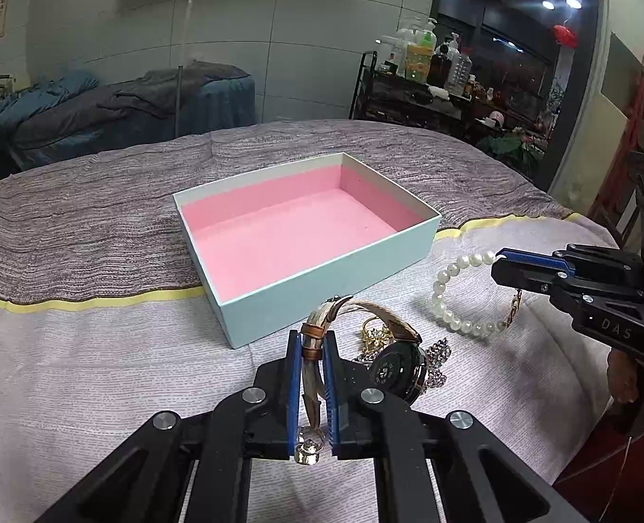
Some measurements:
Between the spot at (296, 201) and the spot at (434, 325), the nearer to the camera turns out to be the spot at (434, 325).
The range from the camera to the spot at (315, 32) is 1.08 m.
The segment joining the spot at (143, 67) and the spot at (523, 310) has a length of 1.98 m.
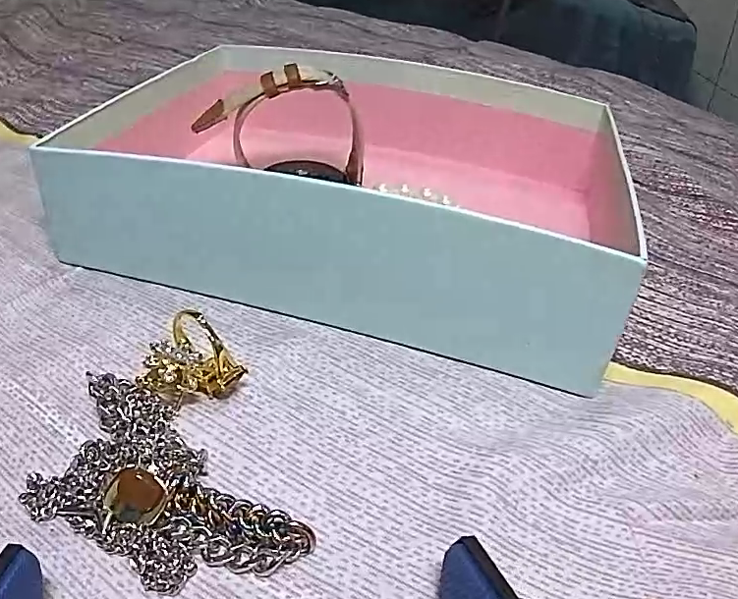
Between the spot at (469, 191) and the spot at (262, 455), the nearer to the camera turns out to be the spot at (262, 455).
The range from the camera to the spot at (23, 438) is 0.14 m.
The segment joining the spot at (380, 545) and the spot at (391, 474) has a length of 0.02 m.
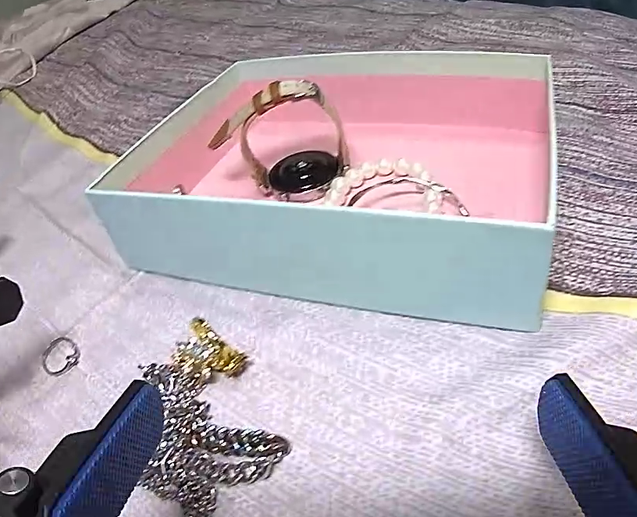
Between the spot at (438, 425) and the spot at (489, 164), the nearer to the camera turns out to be the spot at (438, 425).
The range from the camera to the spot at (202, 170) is 0.28 m.
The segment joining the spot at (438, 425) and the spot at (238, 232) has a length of 0.10 m.
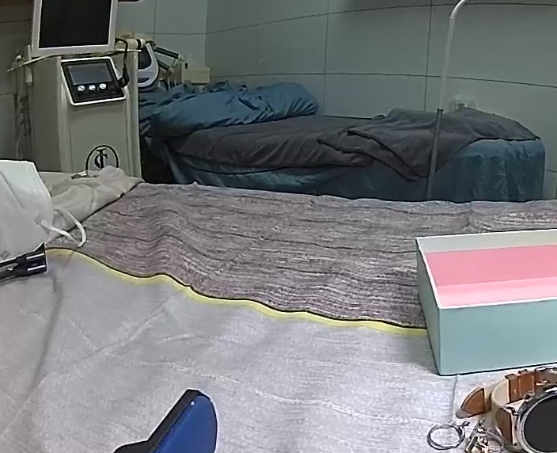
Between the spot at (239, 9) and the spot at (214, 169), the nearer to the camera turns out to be the spot at (214, 169).
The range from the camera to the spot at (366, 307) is 0.40 m.
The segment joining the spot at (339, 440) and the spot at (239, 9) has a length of 2.88 m.
